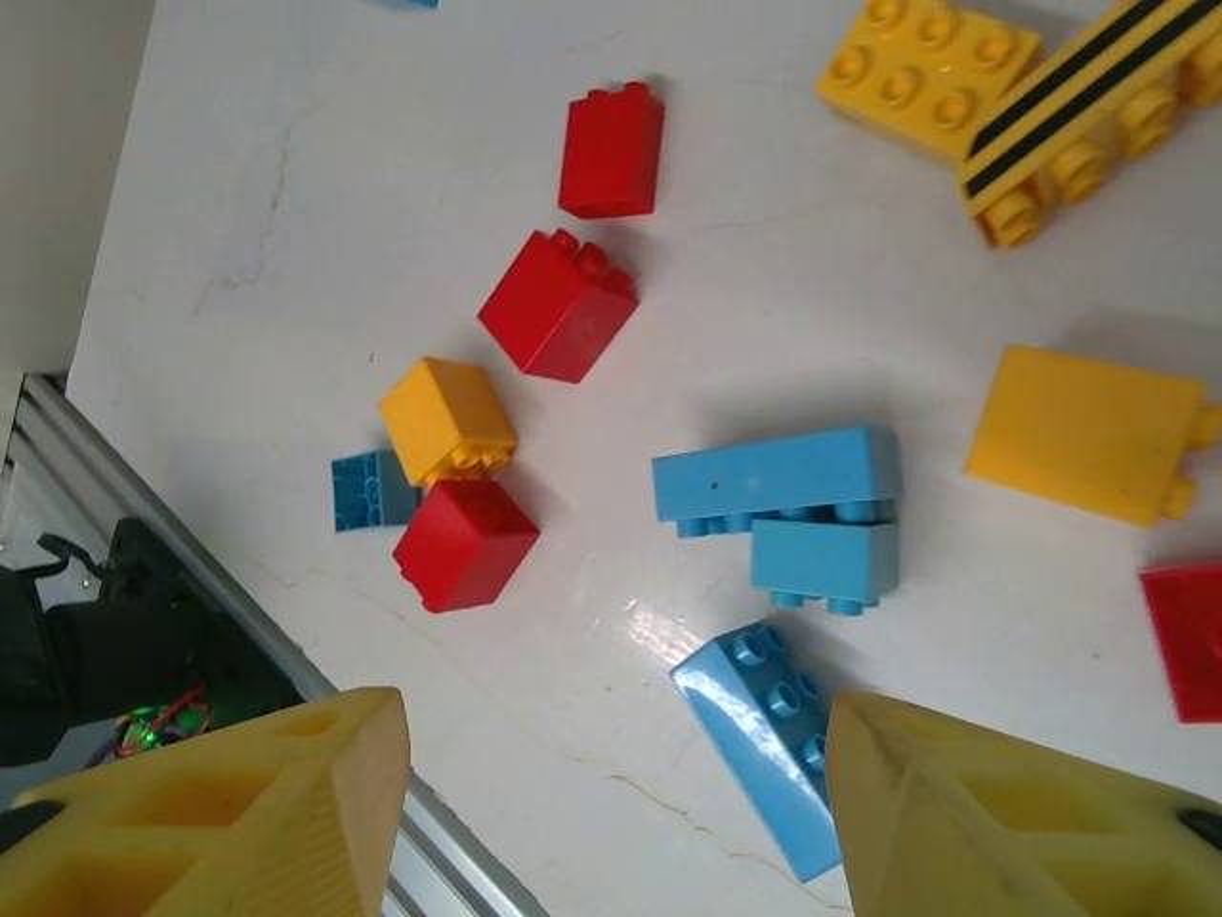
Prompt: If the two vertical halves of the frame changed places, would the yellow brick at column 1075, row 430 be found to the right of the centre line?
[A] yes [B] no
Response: B

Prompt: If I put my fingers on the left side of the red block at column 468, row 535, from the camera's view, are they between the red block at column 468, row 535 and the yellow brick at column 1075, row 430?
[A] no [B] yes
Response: A

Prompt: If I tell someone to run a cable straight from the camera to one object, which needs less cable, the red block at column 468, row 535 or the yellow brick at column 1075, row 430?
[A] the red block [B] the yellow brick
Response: B

